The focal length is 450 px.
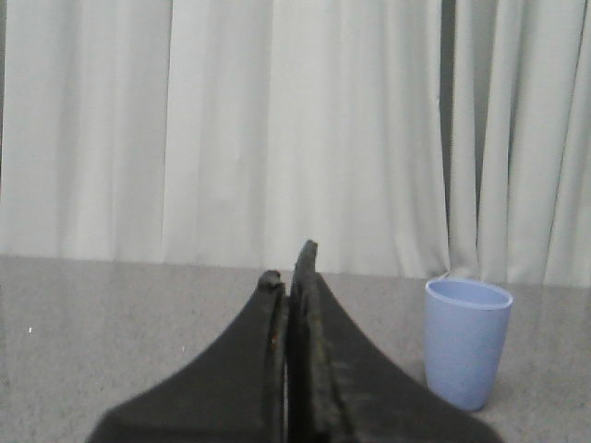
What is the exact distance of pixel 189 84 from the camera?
0.78 metres

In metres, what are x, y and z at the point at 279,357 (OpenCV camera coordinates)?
(-0.003, 0.030, 0.087)

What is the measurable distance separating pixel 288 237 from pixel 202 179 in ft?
0.61

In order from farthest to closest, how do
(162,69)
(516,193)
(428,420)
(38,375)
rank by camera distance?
1. (516,193)
2. (162,69)
3. (38,375)
4. (428,420)

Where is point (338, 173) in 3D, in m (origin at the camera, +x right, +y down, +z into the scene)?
(0.075, -0.050, 0.802)

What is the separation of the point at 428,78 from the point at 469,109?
0.09 meters

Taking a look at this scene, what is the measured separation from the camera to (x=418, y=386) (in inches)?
2.80

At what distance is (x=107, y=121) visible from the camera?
784 mm

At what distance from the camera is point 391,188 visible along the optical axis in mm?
810

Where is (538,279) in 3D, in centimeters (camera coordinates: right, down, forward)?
(44.8, 14.5, 84.4)

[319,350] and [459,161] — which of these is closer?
[319,350]

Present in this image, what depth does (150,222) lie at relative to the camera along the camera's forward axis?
0.81 metres

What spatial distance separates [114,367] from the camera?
18.27 inches

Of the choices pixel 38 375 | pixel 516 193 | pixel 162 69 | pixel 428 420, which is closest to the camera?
pixel 428 420

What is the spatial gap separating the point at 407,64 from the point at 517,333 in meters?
0.45

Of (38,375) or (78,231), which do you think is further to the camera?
(78,231)

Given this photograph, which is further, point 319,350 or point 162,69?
point 162,69

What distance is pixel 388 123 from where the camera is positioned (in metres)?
0.79

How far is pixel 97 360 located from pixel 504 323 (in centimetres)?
40.4

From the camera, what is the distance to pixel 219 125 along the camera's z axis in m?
0.79

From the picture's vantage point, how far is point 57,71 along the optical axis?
0.77m

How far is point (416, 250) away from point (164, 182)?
18.49 inches

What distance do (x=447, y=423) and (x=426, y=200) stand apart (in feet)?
2.53
